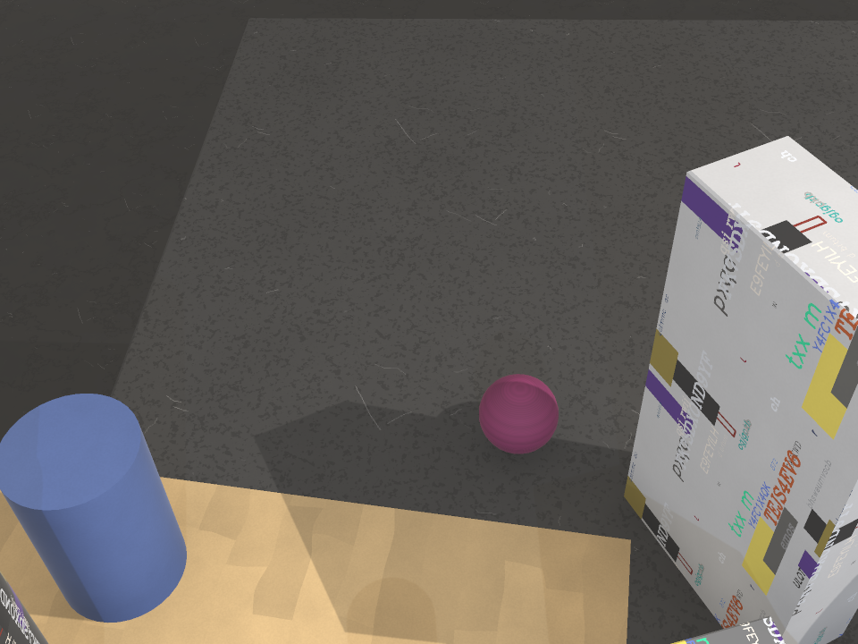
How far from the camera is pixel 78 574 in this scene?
385mm

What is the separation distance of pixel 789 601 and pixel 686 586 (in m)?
0.07

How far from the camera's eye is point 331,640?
1.326ft

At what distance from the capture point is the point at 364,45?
2.367ft

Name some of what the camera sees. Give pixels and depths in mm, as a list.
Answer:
- ball (518, 413): 441 mm

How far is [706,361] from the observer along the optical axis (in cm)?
34.5

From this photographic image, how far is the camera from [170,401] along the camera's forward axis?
49.5cm

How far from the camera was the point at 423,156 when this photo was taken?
62.8 centimetres

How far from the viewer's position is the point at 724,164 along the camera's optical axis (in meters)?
0.32

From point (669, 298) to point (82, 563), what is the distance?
0.789 ft

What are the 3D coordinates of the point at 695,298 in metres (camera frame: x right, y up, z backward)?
(0.090, 0.008, -0.337)

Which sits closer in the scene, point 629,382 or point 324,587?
point 324,587

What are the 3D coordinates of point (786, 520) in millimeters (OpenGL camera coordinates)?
(119, -66, -332)

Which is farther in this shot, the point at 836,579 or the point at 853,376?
the point at 836,579

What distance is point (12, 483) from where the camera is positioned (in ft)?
1.18

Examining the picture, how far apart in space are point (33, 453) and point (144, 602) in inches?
3.26

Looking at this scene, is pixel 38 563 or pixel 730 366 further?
pixel 38 563

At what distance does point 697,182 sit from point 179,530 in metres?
0.26
